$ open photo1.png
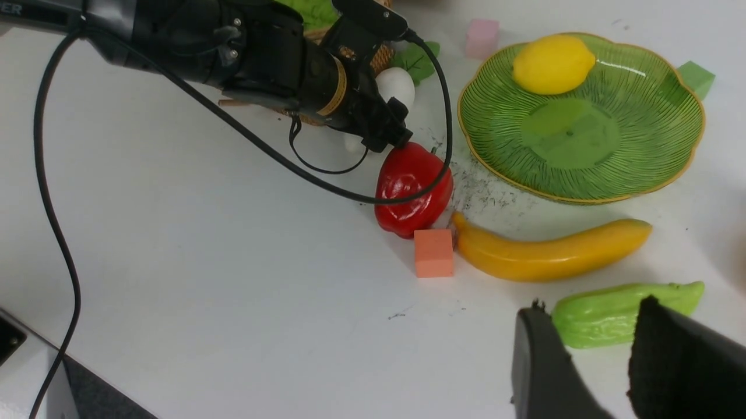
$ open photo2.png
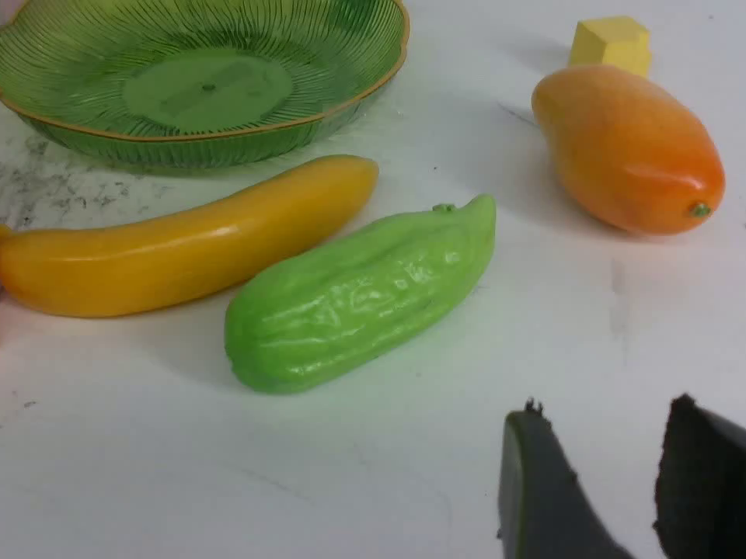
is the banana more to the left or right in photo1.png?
right
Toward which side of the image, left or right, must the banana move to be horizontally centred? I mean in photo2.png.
right
